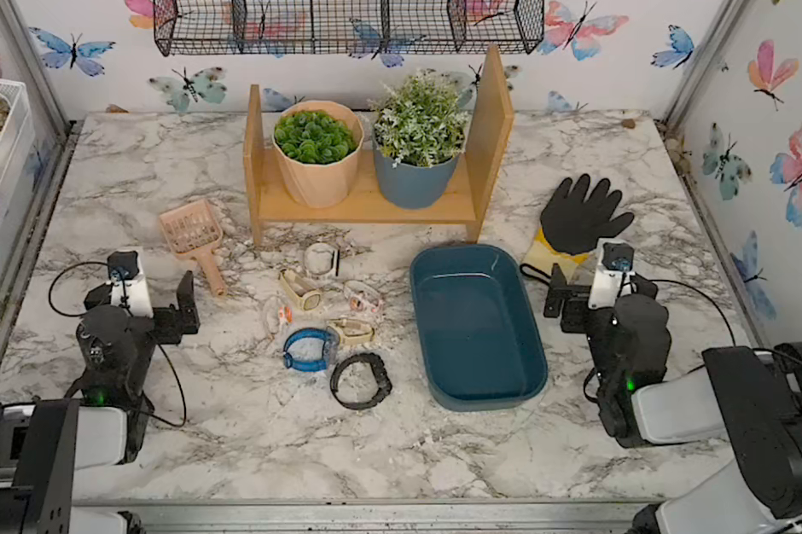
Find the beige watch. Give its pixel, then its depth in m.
(312, 299), 0.974 m
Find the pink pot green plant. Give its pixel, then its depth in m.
(316, 144), 0.932 m
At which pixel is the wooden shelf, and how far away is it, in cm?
(264, 205), 101.2 cm
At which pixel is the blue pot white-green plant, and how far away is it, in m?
(421, 120), 0.902 m
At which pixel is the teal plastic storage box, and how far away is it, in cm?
(481, 340), 93.7 cm
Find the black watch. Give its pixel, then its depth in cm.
(384, 389), 87.1 cm
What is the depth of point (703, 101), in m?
1.191
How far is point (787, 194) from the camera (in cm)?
95.2
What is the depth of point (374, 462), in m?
0.849
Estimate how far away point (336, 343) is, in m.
0.930
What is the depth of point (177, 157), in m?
1.183
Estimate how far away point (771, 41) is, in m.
0.996
